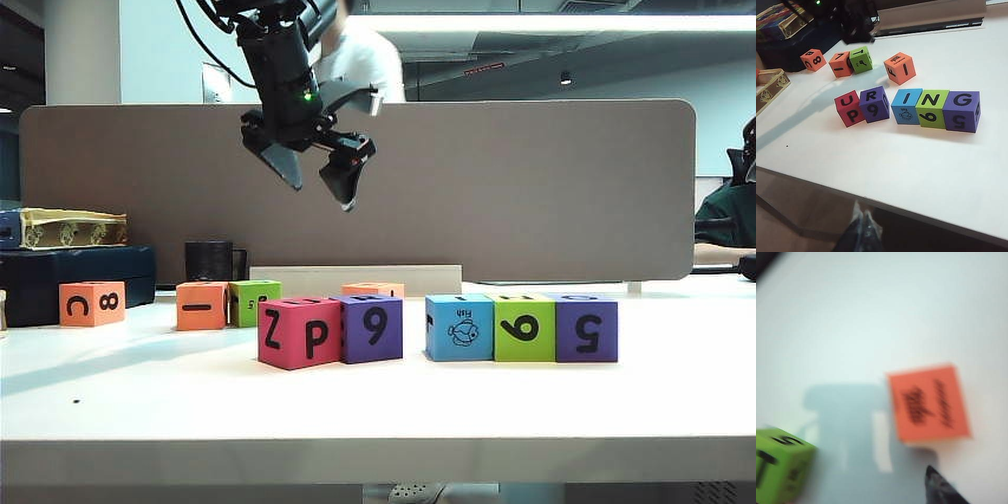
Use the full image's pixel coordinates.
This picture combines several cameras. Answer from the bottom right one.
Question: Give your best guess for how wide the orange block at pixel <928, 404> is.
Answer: Roughly 2 in.

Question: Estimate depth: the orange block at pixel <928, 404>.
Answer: Estimated at 7 in.

